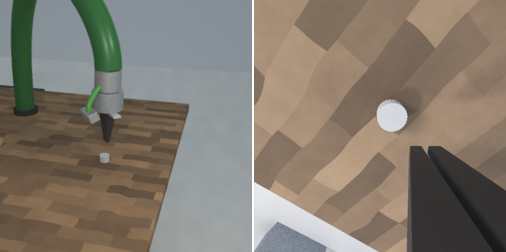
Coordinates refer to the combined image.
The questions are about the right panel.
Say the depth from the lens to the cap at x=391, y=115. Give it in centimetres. Roughly 12.3 centimetres from the viewpoint.
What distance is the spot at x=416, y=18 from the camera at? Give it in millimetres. I'd estimate 112 millimetres.
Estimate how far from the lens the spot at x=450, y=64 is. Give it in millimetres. The spot at x=450, y=64 sits about 126 millimetres away.
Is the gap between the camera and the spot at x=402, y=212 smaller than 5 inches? No.
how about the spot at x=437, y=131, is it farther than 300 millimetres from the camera No.
